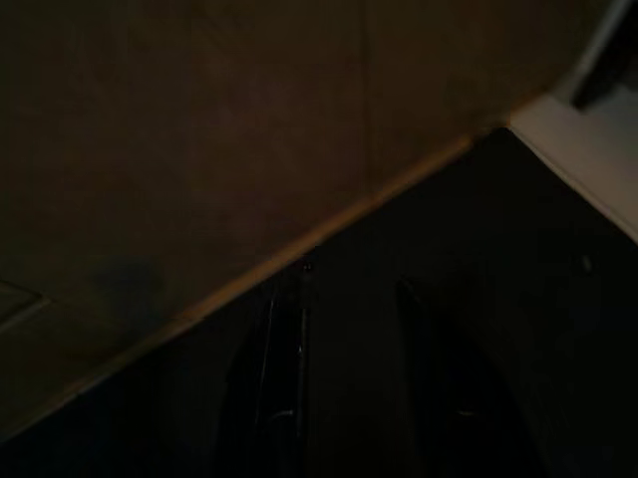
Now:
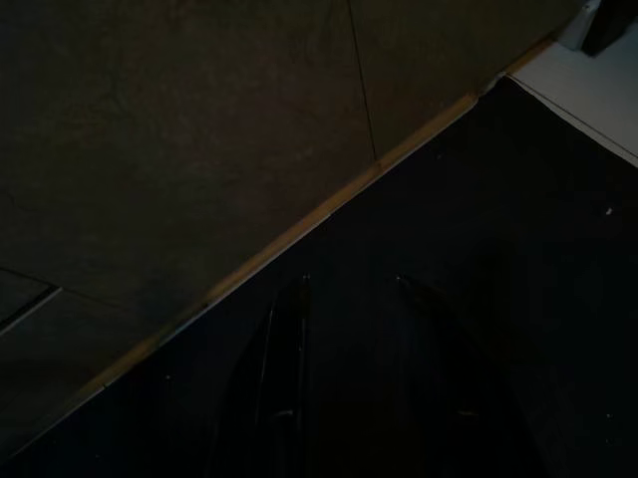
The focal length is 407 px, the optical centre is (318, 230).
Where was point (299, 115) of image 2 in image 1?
[302, 147]
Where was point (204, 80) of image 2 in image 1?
[215, 111]
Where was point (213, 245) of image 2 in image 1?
[204, 264]
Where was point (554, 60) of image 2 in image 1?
[547, 111]
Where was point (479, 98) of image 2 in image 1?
[475, 143]
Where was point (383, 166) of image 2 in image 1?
[376, 198]
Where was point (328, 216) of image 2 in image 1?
[319, 242]
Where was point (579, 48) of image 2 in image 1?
[571, 102]
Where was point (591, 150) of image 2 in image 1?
[575, 202]
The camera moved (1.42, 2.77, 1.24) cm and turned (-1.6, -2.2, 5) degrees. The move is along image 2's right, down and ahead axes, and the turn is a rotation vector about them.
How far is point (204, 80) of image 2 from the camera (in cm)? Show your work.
Same point in image 1: (215, 111)
Lens distortion: small
Without the rotation = (215, 111) rotated by (1.6, 2.2, -5) degrees = (220, 109)
Parallax in y = 109 - 80 = 29 px
Pixels from centre = 109 - 230 = -121 px
Depth = (focal length * move down - pixels from centre * move ahead) / parallax = (407 * 2.77 - (-121) * 1.24) / 29 = (1127.39 - (-150.04)) / 29 = 1277.43 / 29 = 44.0 cm
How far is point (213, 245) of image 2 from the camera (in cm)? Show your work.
Same point in image 1: (204, 264)
Lens distortion: small
Without the rotation = (204, 264) rotated by (1.6, 2.2, -5) degrees = (224, 261)
Parallax in y = 261 - 245 = 16 px
Pixels from centre = 261 - 230 = 31 px
Depth = (focal length * move down - pixels from centre * move ahead) / parallax = (407 * 2.77 - 31 * 1.24) / 16 = (1127.39 - 38.44) / 16 = 1088.95 / 16 = 68.1 cm
